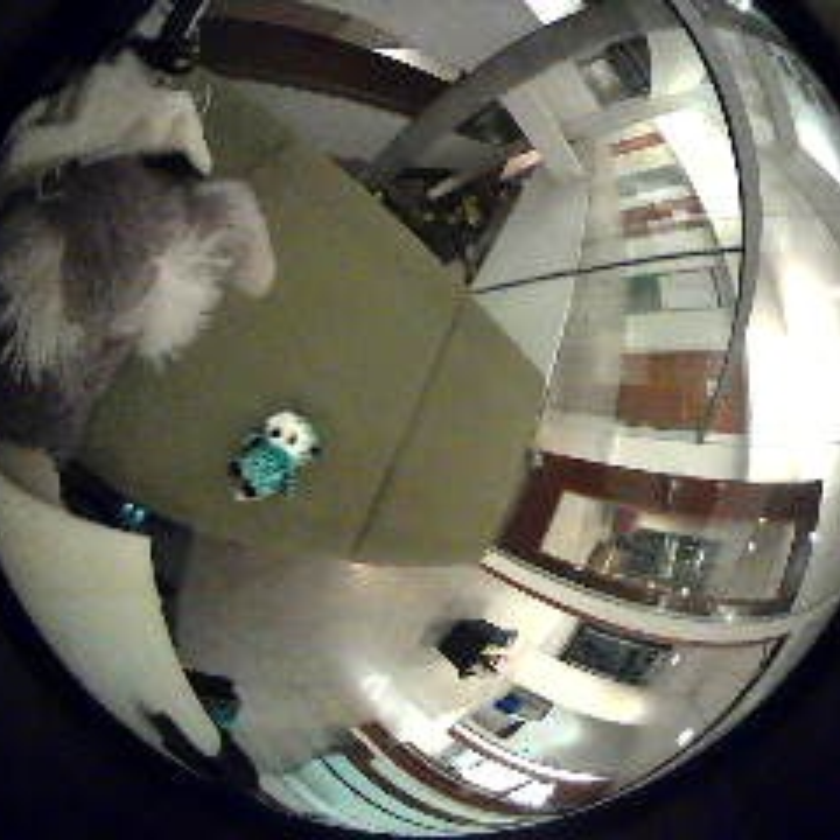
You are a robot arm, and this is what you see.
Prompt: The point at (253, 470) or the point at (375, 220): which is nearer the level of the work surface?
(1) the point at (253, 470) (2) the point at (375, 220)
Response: 2

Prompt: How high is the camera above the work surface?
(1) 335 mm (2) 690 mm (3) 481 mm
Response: 3

